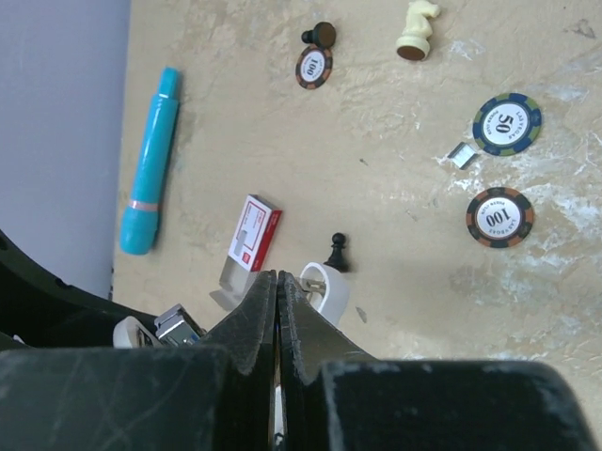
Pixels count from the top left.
Who's closer to the camera, point <430, 222> or point <238, 286>?
Point <430, 222> is closer.

From where this photo was taken, how far away is point <6, 48>? (in cm)
Around 52.5 centimetres.

is the camera less than 20 centimetres away from point <412, 43>
Answer yes or no.
no

